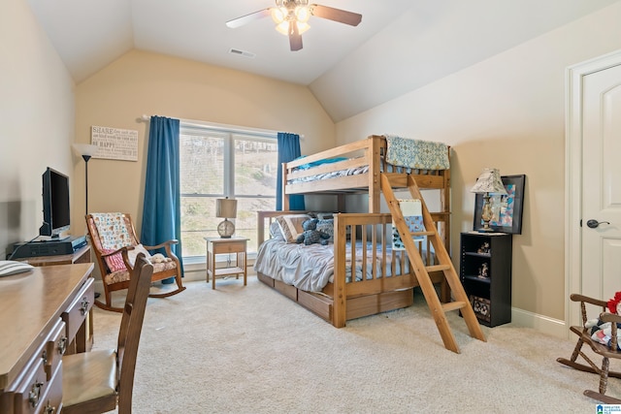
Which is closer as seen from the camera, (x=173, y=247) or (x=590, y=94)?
(x=590, y=94)

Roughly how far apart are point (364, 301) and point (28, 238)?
274 centimetres

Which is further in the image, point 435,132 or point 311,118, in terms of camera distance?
point 311,118

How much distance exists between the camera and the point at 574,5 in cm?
236

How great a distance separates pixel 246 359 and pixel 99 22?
10.8 feet

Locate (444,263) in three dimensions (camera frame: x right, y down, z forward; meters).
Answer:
(1.17, 0.49, 2.71)

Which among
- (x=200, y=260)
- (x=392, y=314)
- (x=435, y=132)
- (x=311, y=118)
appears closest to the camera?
(x=392, y=314)

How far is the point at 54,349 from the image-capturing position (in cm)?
90

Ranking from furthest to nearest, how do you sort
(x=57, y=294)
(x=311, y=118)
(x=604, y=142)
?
(x=311, y=118) > (x=604, y=142) > (x=57, y=294)

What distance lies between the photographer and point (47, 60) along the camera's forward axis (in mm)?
2639

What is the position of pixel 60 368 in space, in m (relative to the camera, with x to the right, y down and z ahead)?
(-0.76, 0.49, 0.95)

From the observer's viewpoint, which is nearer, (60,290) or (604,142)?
(60,290)

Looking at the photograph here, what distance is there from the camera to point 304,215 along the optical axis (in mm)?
4375

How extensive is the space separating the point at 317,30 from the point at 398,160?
1875 mm

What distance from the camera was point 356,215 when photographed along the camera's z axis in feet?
9.12

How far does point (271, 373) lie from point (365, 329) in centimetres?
100

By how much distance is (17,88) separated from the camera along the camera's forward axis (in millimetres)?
2061

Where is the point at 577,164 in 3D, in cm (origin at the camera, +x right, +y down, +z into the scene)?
(210, -34, 244)

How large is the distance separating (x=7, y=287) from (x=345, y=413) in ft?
5.22

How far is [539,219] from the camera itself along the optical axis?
2678 mm

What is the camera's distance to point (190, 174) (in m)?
4.43

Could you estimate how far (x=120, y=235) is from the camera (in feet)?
11.7

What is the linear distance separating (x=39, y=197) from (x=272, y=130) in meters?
3.03
